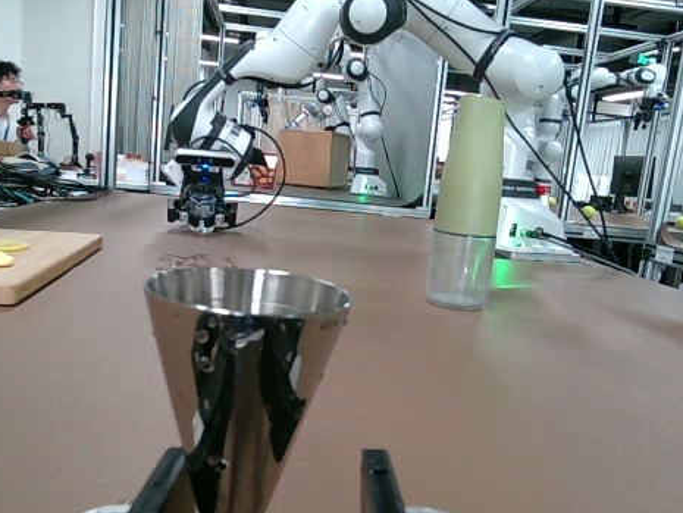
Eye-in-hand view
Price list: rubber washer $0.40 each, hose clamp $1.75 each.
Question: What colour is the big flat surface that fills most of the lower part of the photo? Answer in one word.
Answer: Brown

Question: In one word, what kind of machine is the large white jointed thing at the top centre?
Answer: Robot

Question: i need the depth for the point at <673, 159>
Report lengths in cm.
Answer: About 188.0 cm.

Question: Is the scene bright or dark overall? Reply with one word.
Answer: Bright

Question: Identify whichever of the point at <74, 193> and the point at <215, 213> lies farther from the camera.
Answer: The point at <74, 193>.

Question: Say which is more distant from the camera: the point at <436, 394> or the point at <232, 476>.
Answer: The point at <436, 394>.

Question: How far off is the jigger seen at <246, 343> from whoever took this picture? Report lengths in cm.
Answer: About 10.8 cm.

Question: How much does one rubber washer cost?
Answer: One rubber washer costs $0.40.

